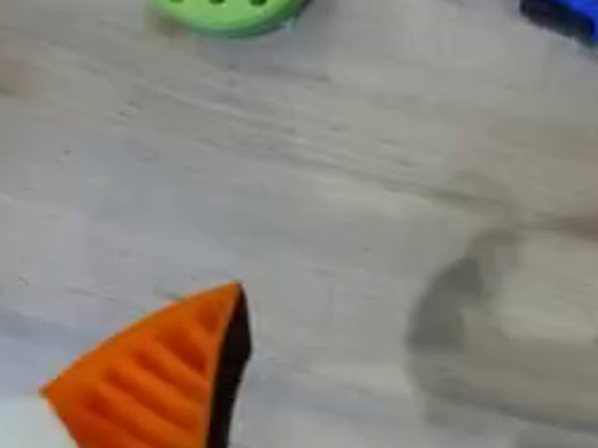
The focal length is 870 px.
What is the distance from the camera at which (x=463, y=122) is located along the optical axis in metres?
0.40

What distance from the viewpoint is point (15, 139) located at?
1.510 ft

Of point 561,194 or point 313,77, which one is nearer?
point 561,194

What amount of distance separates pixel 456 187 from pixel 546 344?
0.279 ft

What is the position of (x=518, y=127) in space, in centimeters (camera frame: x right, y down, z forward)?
(10.1, -4.5, 39.6)

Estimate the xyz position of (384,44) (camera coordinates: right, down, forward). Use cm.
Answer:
(4.1, -8.4, 41.3)

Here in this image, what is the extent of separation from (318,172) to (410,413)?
12.3 centimetres

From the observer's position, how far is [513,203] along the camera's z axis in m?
0.40

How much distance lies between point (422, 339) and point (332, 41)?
5.77 inches

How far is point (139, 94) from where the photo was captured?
0.44m

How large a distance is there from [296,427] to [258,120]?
0.486 feet

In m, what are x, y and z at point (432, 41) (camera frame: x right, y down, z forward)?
(0.062, -0.085, 0.407)

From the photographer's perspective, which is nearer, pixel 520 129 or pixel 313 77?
pixel 520 129

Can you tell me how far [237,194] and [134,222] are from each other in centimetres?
5.3

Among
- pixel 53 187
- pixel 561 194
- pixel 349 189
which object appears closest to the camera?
pixel 561 194

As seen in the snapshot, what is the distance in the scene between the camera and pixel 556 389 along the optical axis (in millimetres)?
390

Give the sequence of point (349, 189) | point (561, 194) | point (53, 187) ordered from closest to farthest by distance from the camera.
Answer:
point (561, 194) < point (349, 189) < point (53, 187)

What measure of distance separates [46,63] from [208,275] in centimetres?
12.9

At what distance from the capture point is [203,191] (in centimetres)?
43.5

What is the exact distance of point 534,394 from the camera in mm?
392

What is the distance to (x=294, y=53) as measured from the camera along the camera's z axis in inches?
16.71

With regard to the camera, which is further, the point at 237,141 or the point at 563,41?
the point at 237,141

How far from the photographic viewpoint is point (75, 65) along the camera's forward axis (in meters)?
0.45
